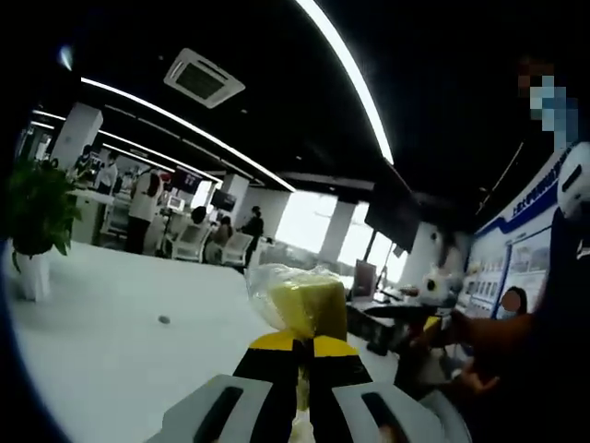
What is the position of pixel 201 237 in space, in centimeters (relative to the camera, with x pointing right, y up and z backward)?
(-136.8, 2.1, -233.3)

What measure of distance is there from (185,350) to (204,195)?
645.6 centimetres

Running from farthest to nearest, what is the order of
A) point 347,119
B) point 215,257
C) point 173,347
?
point 215,257 > point 347,119 > point 173,347

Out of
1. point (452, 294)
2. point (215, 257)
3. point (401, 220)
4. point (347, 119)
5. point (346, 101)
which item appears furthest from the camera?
point (215, 257)

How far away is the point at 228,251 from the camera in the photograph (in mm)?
2872

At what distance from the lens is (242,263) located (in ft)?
10.148

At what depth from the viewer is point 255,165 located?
4.331m

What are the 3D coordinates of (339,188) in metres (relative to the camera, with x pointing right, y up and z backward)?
(0.885, 1.277, -4.789)

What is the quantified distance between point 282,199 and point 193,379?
567.4 centimetres

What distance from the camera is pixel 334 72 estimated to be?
1.471 meters

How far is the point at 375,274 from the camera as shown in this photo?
1185 mm

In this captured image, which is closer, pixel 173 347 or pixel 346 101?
pixel 173 347

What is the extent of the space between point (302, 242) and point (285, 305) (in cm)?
513.3

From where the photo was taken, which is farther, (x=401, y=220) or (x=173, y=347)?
(x=401, y=220)

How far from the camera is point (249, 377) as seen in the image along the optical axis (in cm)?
6.0

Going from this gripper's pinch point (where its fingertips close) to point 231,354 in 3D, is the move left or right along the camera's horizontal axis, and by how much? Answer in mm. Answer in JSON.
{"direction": "left", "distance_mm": 190}

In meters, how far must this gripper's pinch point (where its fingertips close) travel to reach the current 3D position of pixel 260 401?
0.078

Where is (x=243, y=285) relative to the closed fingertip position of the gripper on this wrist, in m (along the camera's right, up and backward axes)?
(-0.337, -0.208, -0.908)

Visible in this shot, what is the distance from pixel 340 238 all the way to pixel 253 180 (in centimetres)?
348.3

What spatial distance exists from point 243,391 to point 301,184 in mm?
5643

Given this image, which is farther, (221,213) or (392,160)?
(221,213)

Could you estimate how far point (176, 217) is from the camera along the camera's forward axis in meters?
2.847

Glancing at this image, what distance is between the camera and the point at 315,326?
0.107m

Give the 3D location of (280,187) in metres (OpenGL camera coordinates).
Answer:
(-0.741, 1.581, -5.851)

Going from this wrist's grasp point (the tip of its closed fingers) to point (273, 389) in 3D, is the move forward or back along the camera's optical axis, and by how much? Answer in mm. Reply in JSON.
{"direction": "back", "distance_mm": 68}

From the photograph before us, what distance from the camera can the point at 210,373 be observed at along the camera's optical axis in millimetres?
322
